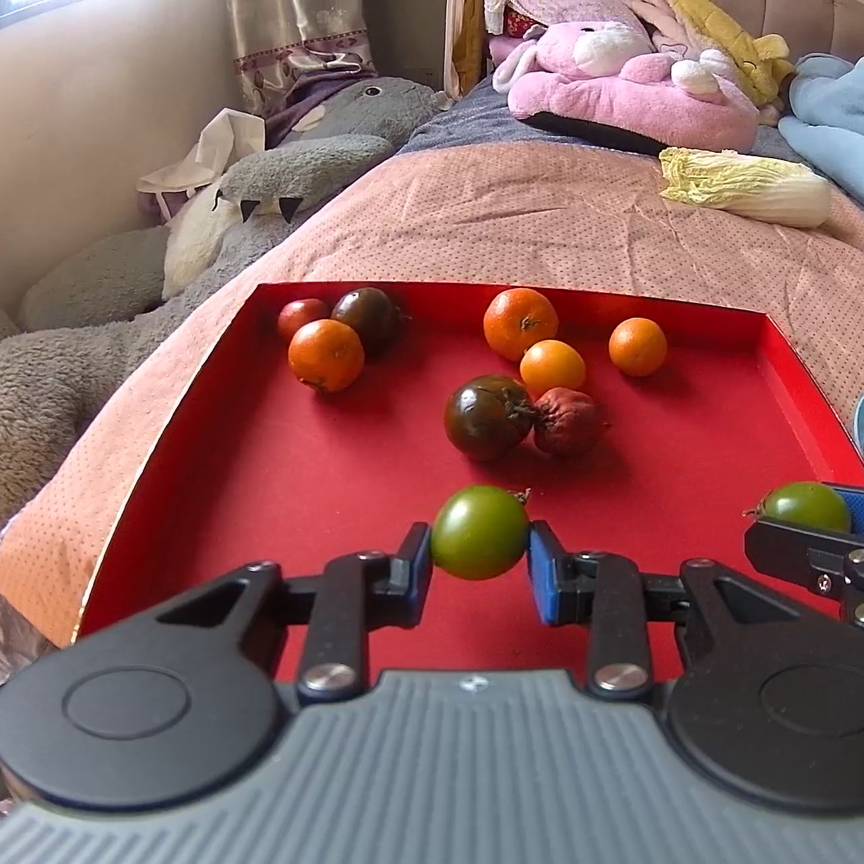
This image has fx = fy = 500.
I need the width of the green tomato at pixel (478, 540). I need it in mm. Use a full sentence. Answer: The real-world width of the green tomato at pixel (478, 540) is close to 29 mm.
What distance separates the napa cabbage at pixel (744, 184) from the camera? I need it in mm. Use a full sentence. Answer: Along the camera's viewing axis, the napa cabbage at pixel (744, 184) is 443 mm out.
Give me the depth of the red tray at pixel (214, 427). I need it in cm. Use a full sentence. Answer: The distance from the camera to the red tray at pixel (214, 427) is 22.7 cm.
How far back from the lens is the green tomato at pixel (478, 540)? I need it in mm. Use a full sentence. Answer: The distance from the camera to the green tomato at pixel (478, 540) is 141 mm.
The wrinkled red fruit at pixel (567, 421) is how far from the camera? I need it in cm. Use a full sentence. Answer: The range from the camera to the wrinkled red fruit at pixel (567, 421) is 21.5 cm.
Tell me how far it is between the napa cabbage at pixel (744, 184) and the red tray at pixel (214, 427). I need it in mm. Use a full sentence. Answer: Measured in 3D, the distance from the napa cabbage at pixel (744, 184) to the red tray at pixel (214, 427) is 539 mm.
